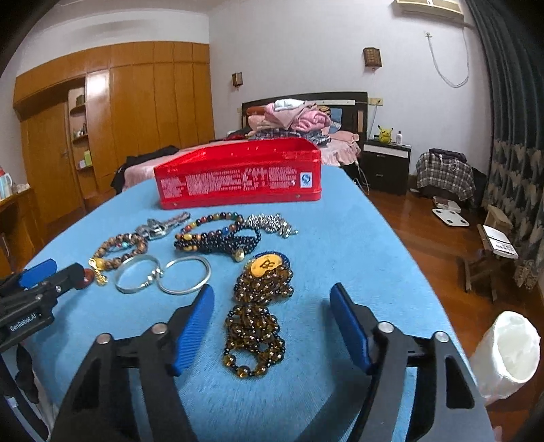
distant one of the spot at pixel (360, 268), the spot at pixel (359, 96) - The spot at pixel (359, 96)
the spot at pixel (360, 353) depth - 6.3 cm
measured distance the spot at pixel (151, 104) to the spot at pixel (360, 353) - 369.9 cm
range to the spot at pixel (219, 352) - 9.8 cm
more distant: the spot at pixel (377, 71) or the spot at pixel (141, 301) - The spot at pixel (377, 71)
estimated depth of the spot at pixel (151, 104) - 243.7 cm
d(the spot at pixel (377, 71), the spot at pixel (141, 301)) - 264.5 cm
